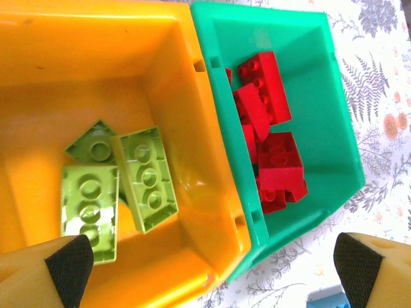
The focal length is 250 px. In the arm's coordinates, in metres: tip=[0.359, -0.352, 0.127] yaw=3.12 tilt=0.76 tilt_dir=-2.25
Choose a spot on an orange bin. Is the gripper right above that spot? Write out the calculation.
Orange bin: pixel (187, 77)
Going straight down, the gripper lands at: (148, 220)
Offset right in the image ~ 0.008 m
Offset up in the image ~ 0.084 m
Image right, in the arm's axes = (cos(yaw), sin(yaw)) = (cos(3.12), sin(3.12)) = (-1.000, 0.022)
Image up, in the arm's axes = (-sin(yaw), cos(yaw)) = (-0.022, -1.000)
Move = offset right * image right + offset up * image up = 0.008 * (-1.000, 0.022) + 0.084 * (-0.022, -1.000) = (-0.010, -0.084) m
Target = tip + move = (0.359, -0.352) + (-0.010, -0.084) = (0.349, -0.436) m
Distance to move = sqrt((-0.010)**2 + (-0.084)**2) = 0.085 m
Lined up (within 0.02 m)? 0.085 >= 0.02, so no
